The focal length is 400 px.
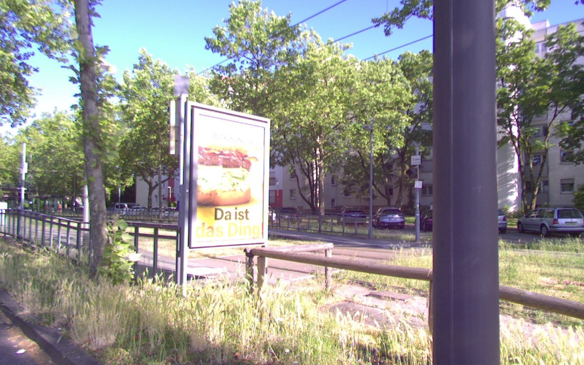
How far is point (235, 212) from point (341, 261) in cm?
480

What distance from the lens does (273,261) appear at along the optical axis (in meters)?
9.89

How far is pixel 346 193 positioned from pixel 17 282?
40.4 meters

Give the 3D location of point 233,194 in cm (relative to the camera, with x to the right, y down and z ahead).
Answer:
(-85, 17, 587)

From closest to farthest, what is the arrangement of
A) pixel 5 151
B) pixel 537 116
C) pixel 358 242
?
pixel 358 242
pixel 537 116
pixel 5 151

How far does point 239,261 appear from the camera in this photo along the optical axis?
9976 millimetres

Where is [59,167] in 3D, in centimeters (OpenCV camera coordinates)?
(-2935, -182, 5270)

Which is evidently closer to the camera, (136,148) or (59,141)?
(136,148)

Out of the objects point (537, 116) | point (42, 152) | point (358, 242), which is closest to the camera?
point (358, 242)

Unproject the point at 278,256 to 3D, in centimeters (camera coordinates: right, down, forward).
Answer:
(-38, 204, 1117)

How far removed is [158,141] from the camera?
115 feet

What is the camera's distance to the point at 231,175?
19.4 ft

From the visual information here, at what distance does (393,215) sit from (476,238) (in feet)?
38.8

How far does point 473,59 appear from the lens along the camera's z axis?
1.89m

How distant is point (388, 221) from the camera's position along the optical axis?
2521cm

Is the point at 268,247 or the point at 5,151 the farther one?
the point at 5,151

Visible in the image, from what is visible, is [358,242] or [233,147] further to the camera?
[358,242]

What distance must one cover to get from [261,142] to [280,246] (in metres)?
1.83

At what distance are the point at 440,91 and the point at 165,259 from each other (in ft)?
31.5

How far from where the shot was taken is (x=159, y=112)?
29.1m

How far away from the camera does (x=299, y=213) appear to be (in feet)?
63.6

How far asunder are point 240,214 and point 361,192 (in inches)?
1819

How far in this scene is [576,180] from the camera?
35.5 meters
